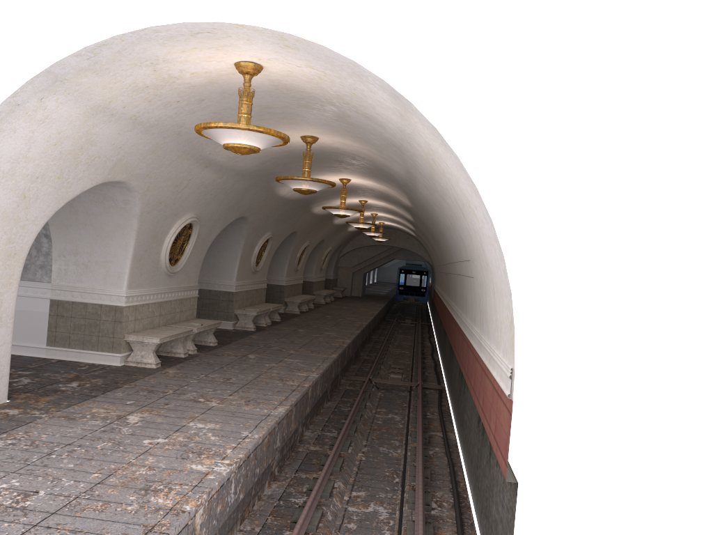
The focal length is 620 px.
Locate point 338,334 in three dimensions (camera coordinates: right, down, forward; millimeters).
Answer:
(-490, 1835, 17036)

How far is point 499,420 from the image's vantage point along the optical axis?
583 cm

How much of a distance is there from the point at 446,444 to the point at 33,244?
7.66 meters

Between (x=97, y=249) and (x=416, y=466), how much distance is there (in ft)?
20.1

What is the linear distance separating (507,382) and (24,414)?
5.28m

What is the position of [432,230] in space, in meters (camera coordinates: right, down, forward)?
(1.93, -0.95, 15.78)

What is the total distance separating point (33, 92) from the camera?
581cm

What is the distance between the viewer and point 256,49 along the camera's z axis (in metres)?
6.05

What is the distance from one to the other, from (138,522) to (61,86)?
13.5 feet

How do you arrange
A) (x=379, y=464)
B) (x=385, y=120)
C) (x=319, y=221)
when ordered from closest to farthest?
(x=385, y=120)
(x=379, y=464)
(x=319, y=221)

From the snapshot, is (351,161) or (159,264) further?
(351,161)

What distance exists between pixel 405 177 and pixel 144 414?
19.0 feet

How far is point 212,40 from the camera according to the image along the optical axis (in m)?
5.89

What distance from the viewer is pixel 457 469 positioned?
31.2 ft

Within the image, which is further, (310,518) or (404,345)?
(404,345)

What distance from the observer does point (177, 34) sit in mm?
5706

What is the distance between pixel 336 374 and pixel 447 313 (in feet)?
16.8

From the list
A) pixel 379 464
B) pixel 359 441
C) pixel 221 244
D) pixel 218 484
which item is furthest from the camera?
pixel 221 244

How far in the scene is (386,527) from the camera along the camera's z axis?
7.45 m

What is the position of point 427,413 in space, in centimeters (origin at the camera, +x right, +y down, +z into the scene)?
(145, 300, 1269)

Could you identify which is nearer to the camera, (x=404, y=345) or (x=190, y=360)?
(x=190, y=360)

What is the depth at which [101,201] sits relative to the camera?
9.48 metres

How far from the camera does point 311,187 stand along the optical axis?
1004 centimetres
